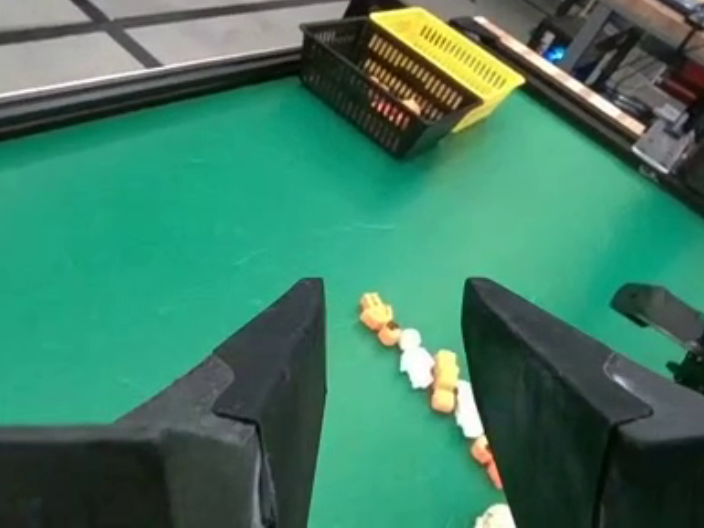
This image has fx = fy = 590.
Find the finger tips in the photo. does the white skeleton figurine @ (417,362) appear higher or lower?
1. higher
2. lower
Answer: 2. lower
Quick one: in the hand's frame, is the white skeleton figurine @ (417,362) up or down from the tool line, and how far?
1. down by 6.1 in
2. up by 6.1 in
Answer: 1. down by 6.1 in
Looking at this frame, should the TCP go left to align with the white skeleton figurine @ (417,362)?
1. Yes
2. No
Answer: 2. No
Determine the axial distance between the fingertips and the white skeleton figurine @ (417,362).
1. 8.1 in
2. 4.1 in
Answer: 1. 8.1 in
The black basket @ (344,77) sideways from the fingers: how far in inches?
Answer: left by 0.3 in
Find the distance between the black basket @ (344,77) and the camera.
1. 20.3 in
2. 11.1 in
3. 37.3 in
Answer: 1. 20.3 in
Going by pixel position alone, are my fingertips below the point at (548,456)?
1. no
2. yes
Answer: 1. no
